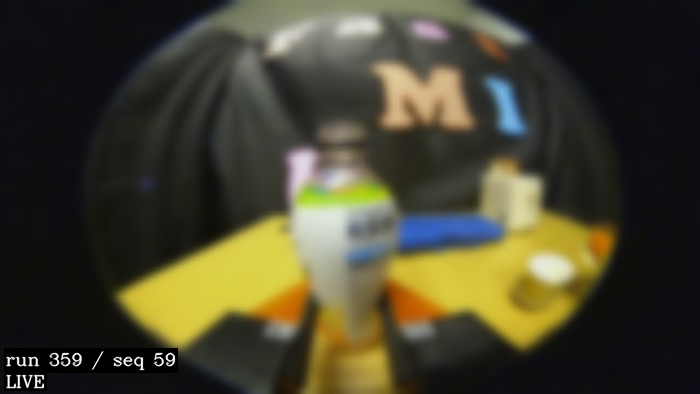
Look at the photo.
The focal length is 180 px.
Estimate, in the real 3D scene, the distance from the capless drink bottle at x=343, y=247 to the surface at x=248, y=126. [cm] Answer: 74 centimeters
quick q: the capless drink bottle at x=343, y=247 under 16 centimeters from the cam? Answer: Yep
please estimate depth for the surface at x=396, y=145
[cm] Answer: 56 centimeters
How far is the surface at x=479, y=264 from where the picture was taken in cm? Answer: 23 centimeters
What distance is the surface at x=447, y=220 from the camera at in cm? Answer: 40 centimeters
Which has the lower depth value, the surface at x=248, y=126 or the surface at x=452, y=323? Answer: The surface at x=452, y=323
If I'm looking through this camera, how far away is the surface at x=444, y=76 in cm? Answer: 46 centimeters
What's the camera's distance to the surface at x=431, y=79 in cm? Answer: 48 centimeters
